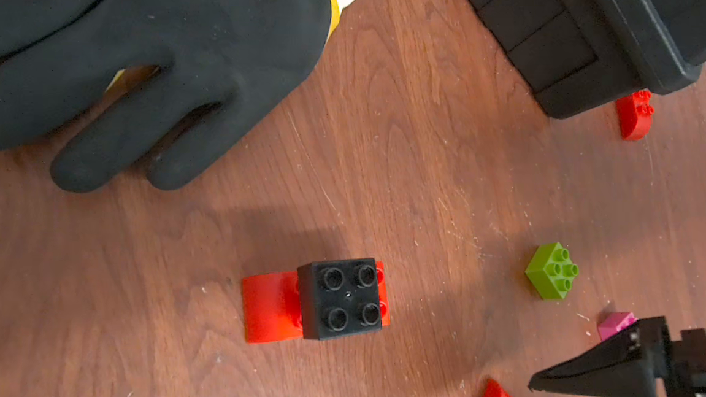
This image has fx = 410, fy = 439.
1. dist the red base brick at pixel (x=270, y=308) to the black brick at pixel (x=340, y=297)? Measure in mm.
Around 44 mm.
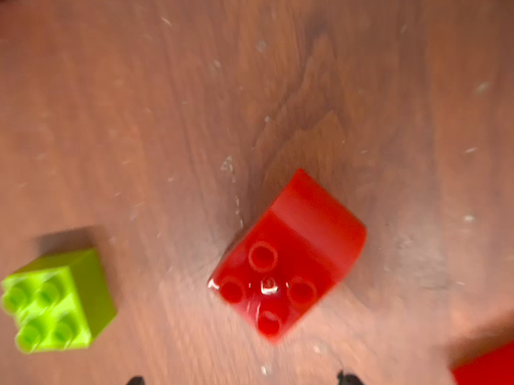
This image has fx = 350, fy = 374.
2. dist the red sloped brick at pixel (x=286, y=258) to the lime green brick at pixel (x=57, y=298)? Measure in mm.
Around 91 mm.
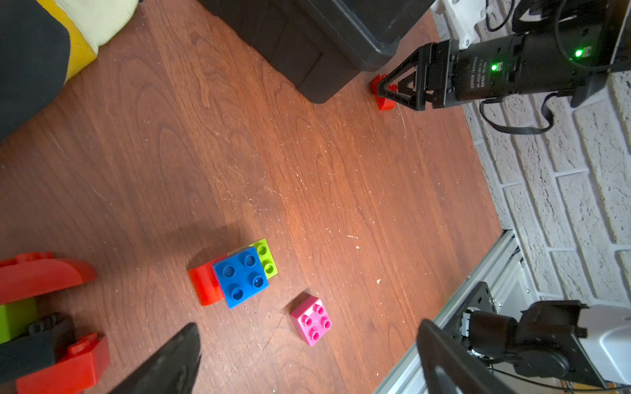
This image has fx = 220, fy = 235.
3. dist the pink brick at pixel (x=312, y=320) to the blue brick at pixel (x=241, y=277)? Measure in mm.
Around 102 mm.
